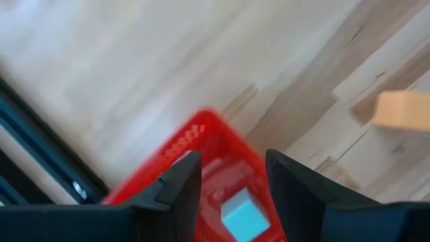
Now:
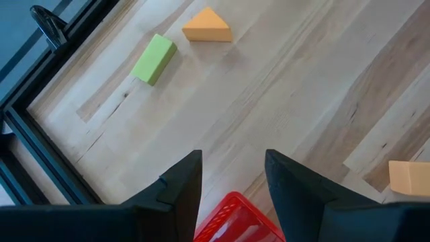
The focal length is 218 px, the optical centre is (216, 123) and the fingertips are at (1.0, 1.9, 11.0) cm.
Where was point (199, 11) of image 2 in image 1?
out of view
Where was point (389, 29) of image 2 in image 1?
out of view
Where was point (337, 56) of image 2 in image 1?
out of view
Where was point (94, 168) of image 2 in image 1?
[24, 74]
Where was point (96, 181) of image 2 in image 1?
[33, 96]
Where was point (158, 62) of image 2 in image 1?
out of view
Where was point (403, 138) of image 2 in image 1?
[401, 69]
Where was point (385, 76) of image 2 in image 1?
out of view
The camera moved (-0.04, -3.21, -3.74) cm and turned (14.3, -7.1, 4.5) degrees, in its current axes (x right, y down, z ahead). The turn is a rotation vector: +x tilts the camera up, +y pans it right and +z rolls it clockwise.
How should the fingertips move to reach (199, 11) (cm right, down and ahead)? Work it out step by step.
Same point in image 1: out of view, so can't triangulate
Estimated depth ≈ 29.1 cm
Right of the camera ≈ -2.3 cm
Down from the camera ≈ -15.1 cm
Offset = (right, down, depth) − fingertips = (-2.3, -15.1, 29.1) − (1.0, 1.9, 11.0) = (-3.3, -17.0, 18.1) cm
Between the fingers? no
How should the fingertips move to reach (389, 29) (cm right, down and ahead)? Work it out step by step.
Same point in image 1: out of view, so can't triangulate
Estimated depth ≈ 24.1 cm
Right of the camera ≈ 19.4 cm
Down from the camera ≈ -10.4 cm
Offset = (right, down, depth) − fingertips = (19.4, -10.4, 24.1) − (1.0, 1.9, 11.0) = (18.4, -12.3, 13.1) cm
Between the fingers? no
